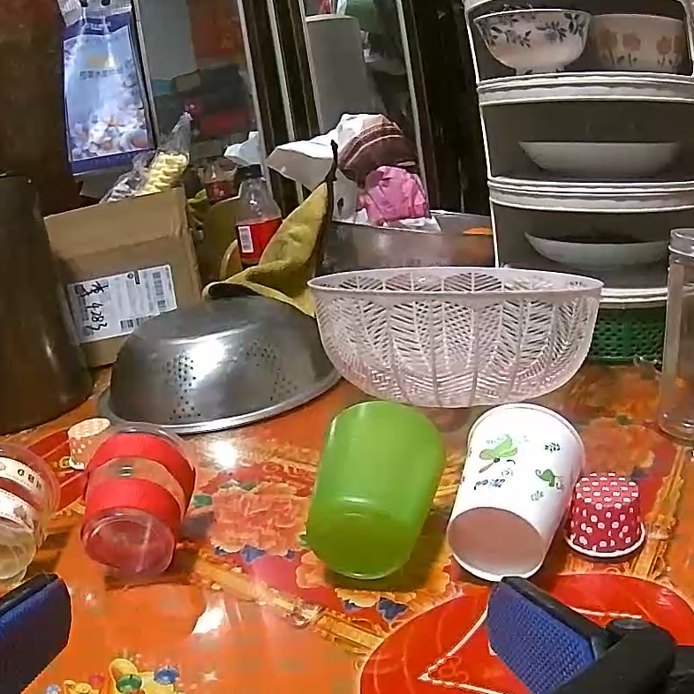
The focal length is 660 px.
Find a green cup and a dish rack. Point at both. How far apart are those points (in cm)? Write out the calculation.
Green cup: pixel (384, 458), depth ≈ 34.5 cm
Dish rack: pixel (585, 108), depth ≈ 49.9 cm
Difference across the image ≈ 37.6 cm
Depth difference = 49.9 − 34.5 = 15.4 cm
Total distance = √(difference across the image² + depth difference²) = √(37.6² + 15.4²) = 40.6 cm
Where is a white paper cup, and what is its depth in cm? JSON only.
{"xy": [521, 470], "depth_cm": 31.5}
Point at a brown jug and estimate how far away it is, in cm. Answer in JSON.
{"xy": [16, 366], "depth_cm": 63.9}
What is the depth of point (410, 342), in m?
0.453
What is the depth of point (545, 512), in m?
0.302
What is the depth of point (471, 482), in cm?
32.6
